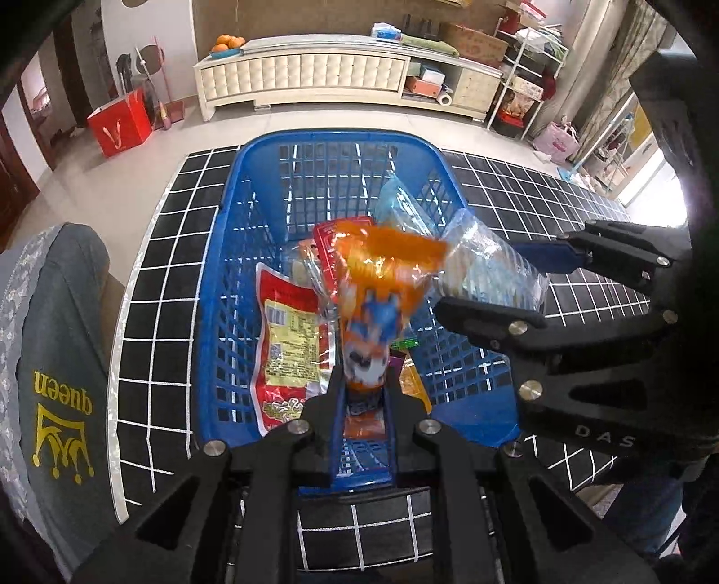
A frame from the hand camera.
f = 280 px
sensor-to-surface at (574, 154) distance ... 133.0 cm
the surface at (240, 111) vs the surface at (330, 345) depth delta ... 95.4 cm
the red-and-yellow packet at (287, 342) camera depth ... 21.4 cm
the surface at (252, 355) range from camera ... 18.4 cm
nearer to lens (the surface at (393, 451) / the surface at (508, 427)) ... the surface at (393, 451)
